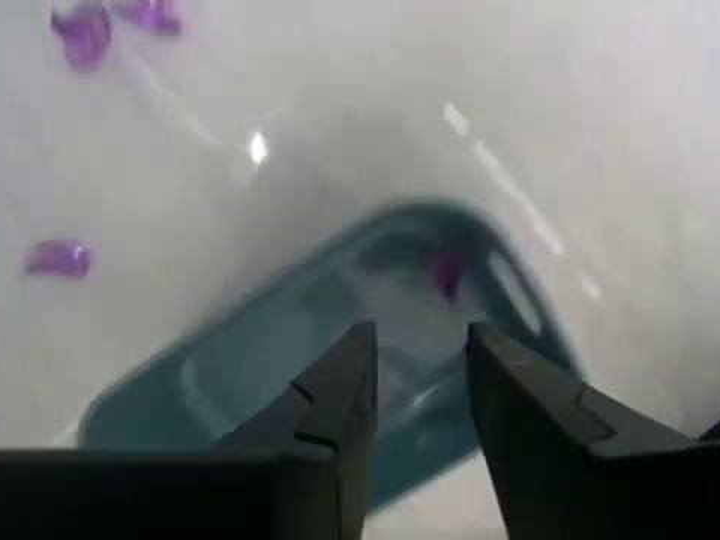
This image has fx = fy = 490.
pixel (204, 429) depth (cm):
22
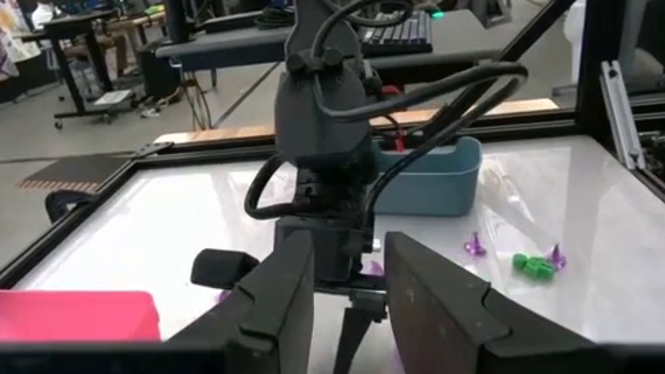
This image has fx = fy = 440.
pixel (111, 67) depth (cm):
498
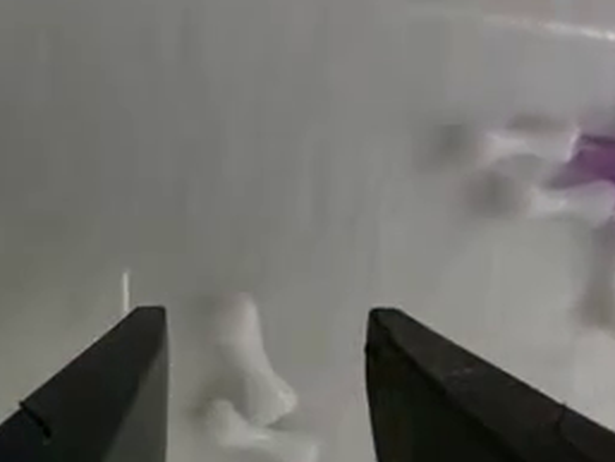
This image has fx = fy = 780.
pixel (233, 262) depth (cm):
14
